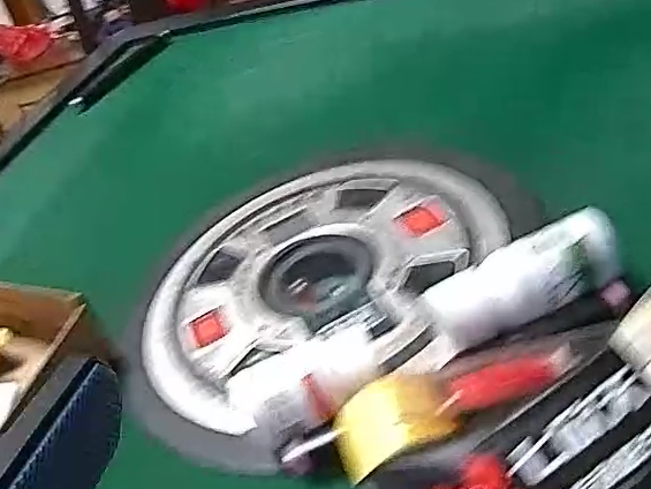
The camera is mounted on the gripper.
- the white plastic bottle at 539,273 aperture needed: 1.2 inches.
